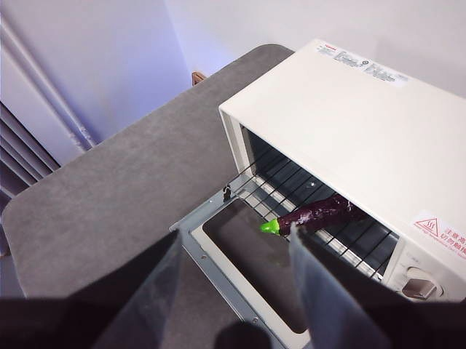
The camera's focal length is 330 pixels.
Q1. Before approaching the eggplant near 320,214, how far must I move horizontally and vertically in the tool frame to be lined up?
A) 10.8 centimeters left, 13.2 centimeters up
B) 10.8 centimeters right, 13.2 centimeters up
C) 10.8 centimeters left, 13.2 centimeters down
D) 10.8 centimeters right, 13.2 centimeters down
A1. D

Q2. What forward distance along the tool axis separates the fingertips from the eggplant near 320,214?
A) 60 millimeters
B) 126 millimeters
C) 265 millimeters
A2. C

